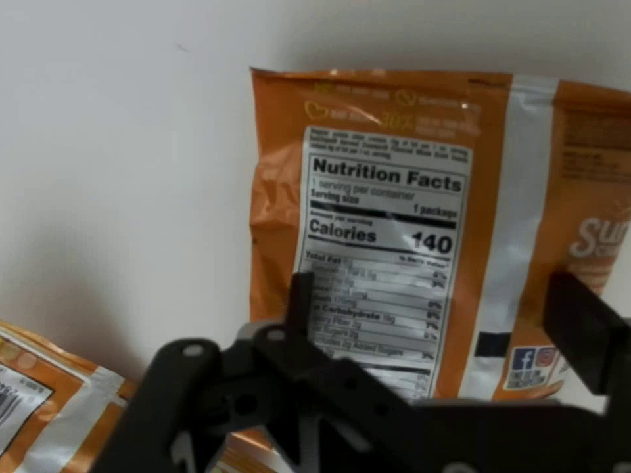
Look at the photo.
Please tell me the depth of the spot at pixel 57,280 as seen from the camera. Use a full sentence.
The spot at pixel 57,280 is at a depth of 19.1 cm.

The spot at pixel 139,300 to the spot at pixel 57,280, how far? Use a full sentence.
A string stretched from the spot at pixel 139,300 to the spot at pixel 57,280 would measure 3.1 cm.

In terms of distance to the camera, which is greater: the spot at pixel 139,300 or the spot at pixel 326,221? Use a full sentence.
Of the spot at pixel 139,300 and the spot at pixel 326,221, the one sitting further away is the spot at pixel 139,300.

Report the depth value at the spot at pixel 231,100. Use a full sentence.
The range from the camera to the spot at pixel 231,100 is 17.8 cm.

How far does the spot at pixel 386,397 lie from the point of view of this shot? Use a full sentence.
In camera coordinates, the spot at pixel 386,397 has a depth of 8.8 cm.

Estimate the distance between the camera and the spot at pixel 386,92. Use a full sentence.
From where the picture was taken, the spot at pixel 386,92 is about 15.4 cm away.

